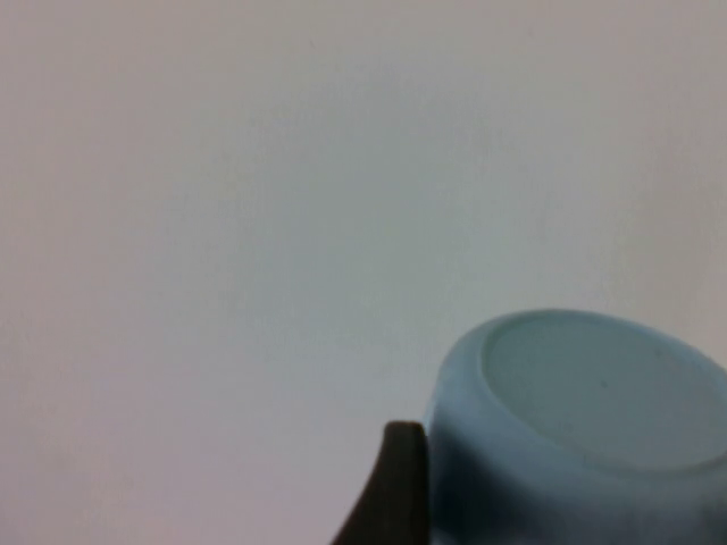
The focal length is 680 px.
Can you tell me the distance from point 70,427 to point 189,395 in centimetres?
8.0

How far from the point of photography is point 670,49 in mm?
277

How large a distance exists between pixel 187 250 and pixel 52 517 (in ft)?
0.670

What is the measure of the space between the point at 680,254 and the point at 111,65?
0.902 ft

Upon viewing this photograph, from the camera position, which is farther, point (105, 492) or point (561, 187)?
point (105, 492)

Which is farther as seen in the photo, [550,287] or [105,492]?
[105,492]

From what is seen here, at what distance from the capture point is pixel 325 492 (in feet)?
1.246

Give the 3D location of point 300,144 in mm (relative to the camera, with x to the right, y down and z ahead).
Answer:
(-26, -64, 321)

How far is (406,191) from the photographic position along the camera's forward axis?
0.319 m

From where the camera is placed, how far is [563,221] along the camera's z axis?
12.08 inches

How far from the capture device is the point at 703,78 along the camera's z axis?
278 mm

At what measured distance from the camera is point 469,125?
0.993 feet

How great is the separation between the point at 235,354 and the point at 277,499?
89 mm

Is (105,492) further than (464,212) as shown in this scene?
Yes

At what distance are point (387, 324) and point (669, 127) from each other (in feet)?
0.499

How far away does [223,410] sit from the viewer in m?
0.378

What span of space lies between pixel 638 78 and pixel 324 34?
0.440ft

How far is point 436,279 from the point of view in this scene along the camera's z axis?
1.077ft

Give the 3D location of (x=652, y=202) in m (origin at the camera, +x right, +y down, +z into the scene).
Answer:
(0.127, -0.034, 0.296)

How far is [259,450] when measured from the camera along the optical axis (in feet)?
1.252

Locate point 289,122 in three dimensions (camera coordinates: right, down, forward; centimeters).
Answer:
(-3.1, -7.4, 31.9)
